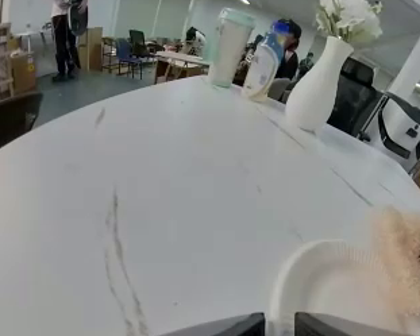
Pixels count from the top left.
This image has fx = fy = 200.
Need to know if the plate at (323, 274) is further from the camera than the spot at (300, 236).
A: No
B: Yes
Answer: A
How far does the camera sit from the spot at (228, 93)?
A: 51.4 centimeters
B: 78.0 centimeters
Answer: A
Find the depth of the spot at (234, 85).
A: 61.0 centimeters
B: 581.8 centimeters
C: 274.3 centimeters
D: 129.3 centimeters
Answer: A
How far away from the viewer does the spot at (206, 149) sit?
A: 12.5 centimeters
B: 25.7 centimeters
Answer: B
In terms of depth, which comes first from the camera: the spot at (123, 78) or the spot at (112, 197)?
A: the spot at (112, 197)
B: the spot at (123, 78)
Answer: A
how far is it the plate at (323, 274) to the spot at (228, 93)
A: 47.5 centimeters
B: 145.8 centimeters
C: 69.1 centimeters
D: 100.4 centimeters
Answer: A
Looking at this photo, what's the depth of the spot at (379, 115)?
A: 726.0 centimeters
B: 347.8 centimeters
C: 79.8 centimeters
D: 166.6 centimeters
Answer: D
